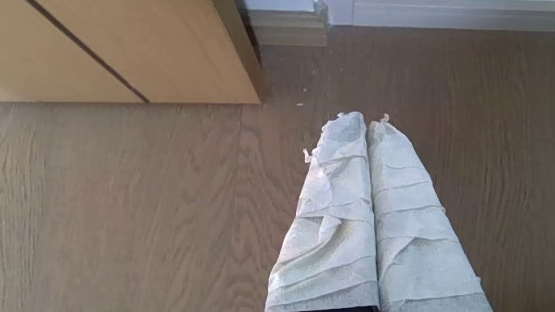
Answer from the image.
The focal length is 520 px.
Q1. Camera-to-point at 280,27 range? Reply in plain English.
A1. Depth: 69.2 centimeters.

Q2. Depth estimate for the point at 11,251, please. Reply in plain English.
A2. It's roughly 70.1 centimeters from the lens.

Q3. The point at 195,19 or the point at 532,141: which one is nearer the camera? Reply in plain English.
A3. The nearer one is the point at 195,19.

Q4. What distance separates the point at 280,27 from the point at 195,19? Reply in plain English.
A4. About 24.6 centimeters.

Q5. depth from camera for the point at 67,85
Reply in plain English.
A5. Looks like 65.2 centimeters.

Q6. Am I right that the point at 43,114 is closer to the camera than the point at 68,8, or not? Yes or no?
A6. no

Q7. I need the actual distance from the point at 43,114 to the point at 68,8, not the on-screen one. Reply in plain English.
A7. 31.7 centimeters

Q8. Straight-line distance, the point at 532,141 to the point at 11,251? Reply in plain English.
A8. Estimated: 69.9 centimeters.

